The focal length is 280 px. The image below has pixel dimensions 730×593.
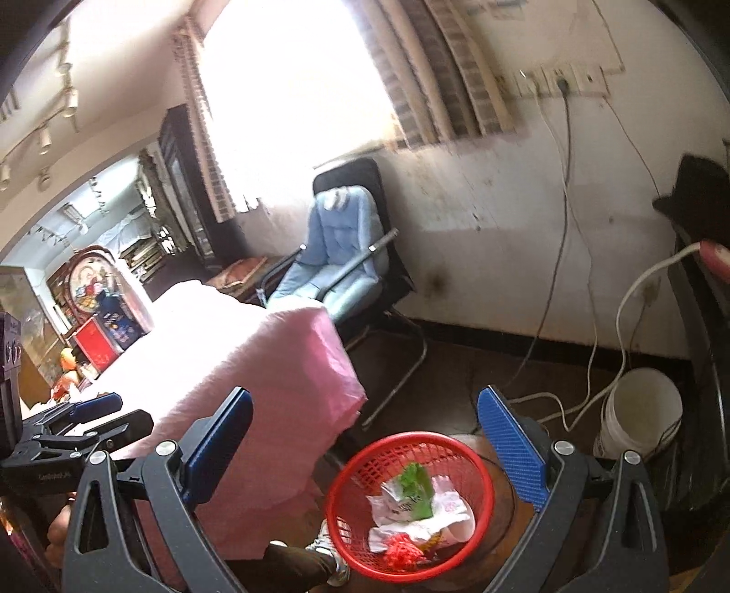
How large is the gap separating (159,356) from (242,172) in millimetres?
1292

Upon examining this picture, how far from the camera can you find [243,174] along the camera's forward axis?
1.322 meters

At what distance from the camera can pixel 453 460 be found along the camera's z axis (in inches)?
13.10

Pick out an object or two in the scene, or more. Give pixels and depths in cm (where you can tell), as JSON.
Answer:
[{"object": "green-and-white carton", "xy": [413, 490], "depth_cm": 31.8}, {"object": "red mesh basket", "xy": [346, 470]}]

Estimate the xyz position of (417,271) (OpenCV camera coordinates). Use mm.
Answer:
(207, -159, 1130)

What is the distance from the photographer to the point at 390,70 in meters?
0.490

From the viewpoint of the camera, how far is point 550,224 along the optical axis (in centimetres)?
67.7

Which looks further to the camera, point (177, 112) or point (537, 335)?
point (177, 112)

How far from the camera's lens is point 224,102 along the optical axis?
1.104 metres

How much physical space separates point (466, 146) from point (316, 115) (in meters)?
0.624

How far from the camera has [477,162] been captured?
0.713 m

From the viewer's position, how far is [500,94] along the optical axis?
0.469 metres

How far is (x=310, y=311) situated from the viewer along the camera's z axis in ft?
1.210

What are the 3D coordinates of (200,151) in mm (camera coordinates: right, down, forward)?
(-951, -907, 1204)

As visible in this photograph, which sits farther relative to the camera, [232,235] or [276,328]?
[232,235]

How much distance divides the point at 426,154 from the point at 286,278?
797 mm

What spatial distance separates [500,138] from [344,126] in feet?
1.897
